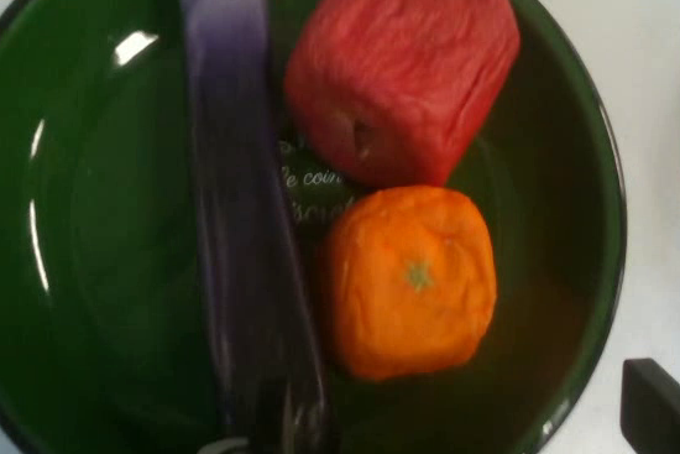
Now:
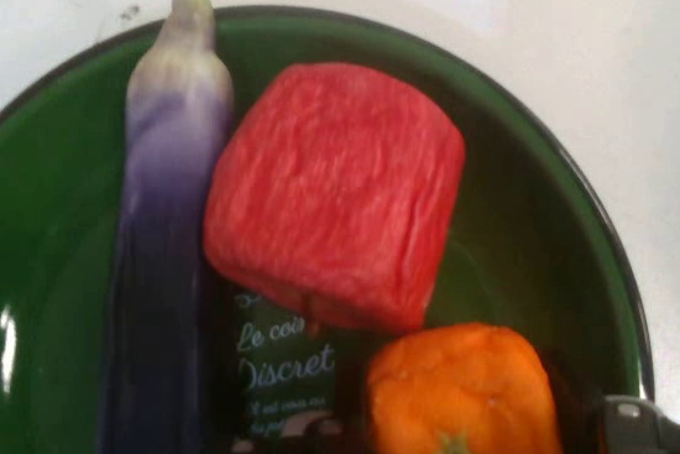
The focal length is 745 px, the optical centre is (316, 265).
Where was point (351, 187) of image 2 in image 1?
[438, 38]
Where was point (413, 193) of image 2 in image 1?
[482, 59]
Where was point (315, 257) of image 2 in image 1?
[398, 85]
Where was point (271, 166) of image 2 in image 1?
[378, 3]
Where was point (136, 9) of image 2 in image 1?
out of view
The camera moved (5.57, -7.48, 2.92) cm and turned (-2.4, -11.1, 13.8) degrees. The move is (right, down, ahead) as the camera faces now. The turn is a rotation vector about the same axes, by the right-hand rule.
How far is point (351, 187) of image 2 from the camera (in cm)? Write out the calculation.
Same point in image 1: (438, 38)
Lens distortion: small
With the camera's turn undone = (438, 38) rotated by (2.4, 11.1, -13.8) degrees = (528, -50)
Disparity in y = -50 - 187 = -237 px
Pixels from centre = -50 - 265 = -315 px
Depth = (focal length * move down - pixels from centre * move ahead) / disparity = (745 * (-7.48) - (-315) * 2.92) / (-237) = (-5572.6 - (-919.8)) / (-237) = -4652.8 / (-237) = 19.6 cm
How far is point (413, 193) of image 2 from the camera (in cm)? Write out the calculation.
Same point in image 1: (482, 59)
Lens distortion: small
With the camera's turn undone = (482, 59) rotated by (2.4, 11.1, -13.8) degrees = (581, -42)
Disparity in y = -42 - 193 = -235 px
Pixels from centre = -42 - 265 = -307 px
Depth = (focal length * move down - pixels from centre * move ahead) / disparity = (745 * (-7.48) - (-307) * 2.92) / (-235) = (-5572.6 - (-896.44)) / (-235) = -4676.16 / (-235) = 19.9 cm
